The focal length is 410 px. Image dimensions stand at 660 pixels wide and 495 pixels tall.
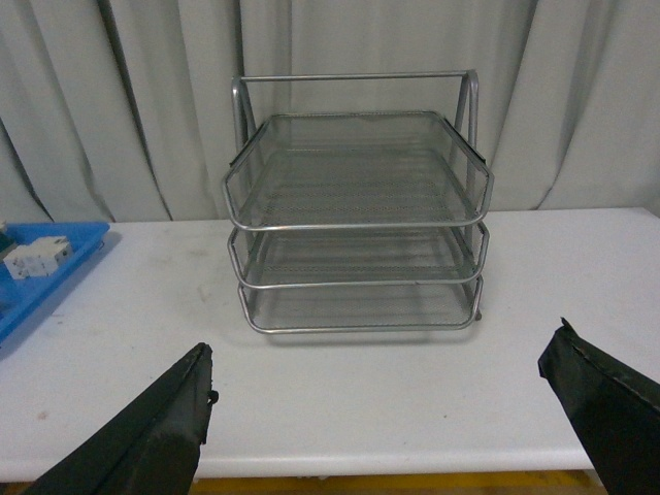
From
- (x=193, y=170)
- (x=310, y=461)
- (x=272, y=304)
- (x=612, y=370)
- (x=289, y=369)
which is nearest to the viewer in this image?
(x=612, y=370)

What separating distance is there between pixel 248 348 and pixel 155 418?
0.414 m

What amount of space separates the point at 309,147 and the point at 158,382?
615 mm

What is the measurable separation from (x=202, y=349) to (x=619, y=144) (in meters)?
0.764

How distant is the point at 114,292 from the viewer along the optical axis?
0.573m

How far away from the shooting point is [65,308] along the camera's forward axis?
1.788ft

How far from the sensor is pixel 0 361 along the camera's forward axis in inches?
18.37

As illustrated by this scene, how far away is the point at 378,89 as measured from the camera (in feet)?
2.015

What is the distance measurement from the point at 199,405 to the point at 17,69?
0.715m

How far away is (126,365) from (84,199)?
390 mm

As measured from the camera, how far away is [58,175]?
0.681 m

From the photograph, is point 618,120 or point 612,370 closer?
point 612,370

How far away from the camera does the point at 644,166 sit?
2.209 feet

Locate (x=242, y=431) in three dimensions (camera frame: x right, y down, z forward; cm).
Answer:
(-8.2, 16.7, 38.1)

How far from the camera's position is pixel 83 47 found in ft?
1.853

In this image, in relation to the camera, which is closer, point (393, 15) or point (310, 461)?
point (310, 461)

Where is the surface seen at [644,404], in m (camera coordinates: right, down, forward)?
(0.056, 0.027, 0.073)

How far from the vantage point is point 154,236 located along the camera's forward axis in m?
0.703

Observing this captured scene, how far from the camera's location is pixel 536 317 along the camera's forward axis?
507mm

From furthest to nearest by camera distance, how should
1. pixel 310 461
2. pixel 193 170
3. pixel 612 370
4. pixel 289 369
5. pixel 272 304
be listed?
pixel 193 170
pixel 272 304
pixel 289 369
pixel 310 461
pixel 612 370

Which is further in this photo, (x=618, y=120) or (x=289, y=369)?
(x=618, y=120)

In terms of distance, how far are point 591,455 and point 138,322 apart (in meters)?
0.527

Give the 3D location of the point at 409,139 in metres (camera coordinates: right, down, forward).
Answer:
(0.127, -0.180, 0.656)
